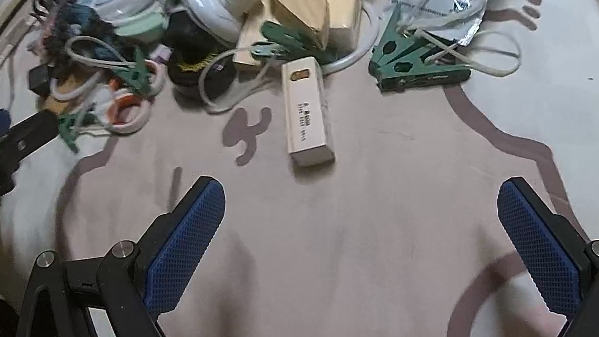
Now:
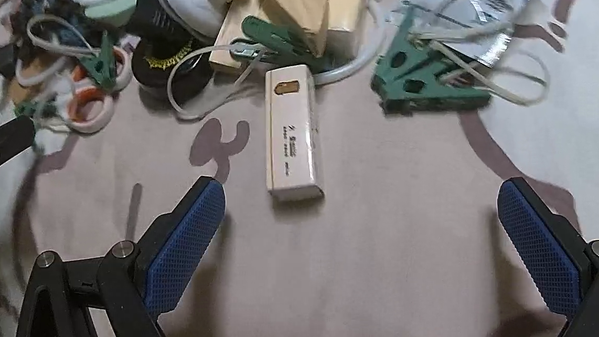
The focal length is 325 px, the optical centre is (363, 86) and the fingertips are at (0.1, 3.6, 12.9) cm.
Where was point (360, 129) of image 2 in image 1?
[361, 105]
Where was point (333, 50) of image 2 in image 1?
[336, 45]
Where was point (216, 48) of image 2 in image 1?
[239, 50]
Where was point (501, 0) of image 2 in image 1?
out of view
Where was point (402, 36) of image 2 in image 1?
[391, 29]
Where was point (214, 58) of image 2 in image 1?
[237, 58]
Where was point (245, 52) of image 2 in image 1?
[263, 52]
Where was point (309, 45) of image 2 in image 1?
[315, 41]
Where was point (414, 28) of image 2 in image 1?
[401, 21]
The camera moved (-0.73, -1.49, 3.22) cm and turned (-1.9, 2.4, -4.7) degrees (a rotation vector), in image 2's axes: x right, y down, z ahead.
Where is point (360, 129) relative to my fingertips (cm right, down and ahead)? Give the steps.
Same point in image 1: (361, 105)
Lens distortion: small
Without the rotation = (361, 105) rotated by (1.9, -2.4, 4.7) degrees = (346, 93)
Shift in y = 93 - 129 = -36 px
Pixels from centre = 93 - 86 = 7 px
Depth = (focal length * move down - pixels from centre * move ahead) / shift = (325 * (-1.49) - 7 * 3.22) / (-36) = (-484.25 - 22.54) / (-36) = -506.79 / (-36) = 14.1 cm
Right of the camera = (x - centre x) * depth / focal length = (360 - 363) * 14.1 / 325 = -0.1 cm
Down from the camera = (y - centre y) * depth / focal length = (129 - 86) * 14.1 / 325 = 1.9 cm
From the fingertips = (right, down, depth) - fingertips = (-0.1, 1.9, 14.1) - (0.1, 3.6, 12.9) = (-0.2, -1.7, 1.2) cm
Between the fingers? no
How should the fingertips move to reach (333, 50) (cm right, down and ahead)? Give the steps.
Same point in image 1: (336, 45)
Lens distortion: small
Without the rotation = (336, 45) rotated by (1.9, -2.4, 4.7) degrees = (326, 31)
Shift in y = 31 - 50 = -19 px
Pixels from centre = 31 - 86 = -55 px
Depth = (focal length * move down - pixels from centre * move ahead) / shift = (325 * (-1.49) - (-55) * 3.22) / (-19) = (-484.25 - (-177.1)) / (-19) = -307.15 / (-19) = 16.2 cm
Right of the camera = (x - centre x) * depth / focal length = (333 - 363) * 16.2 / 325 = -1.5 cm
Down from the camera = (y - centre y) * depth / focal length = (50 - 86) * 16.2 / 325 = -1.8 cm
From the fingertips = (right, down, depth) - fingertips = (-1.5, -1.8, 16.2) - (0.1, 3.6, 12.9) = (-1.6, -5.4, 3.3) cm
Between the fingers? no
